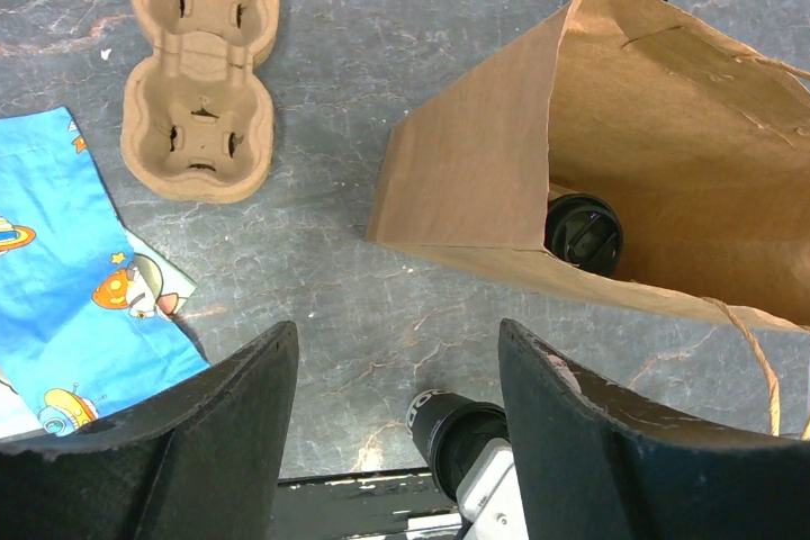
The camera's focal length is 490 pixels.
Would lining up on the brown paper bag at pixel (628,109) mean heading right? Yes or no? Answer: yes
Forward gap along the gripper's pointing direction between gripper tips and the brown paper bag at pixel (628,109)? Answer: ~21.3 centimeters
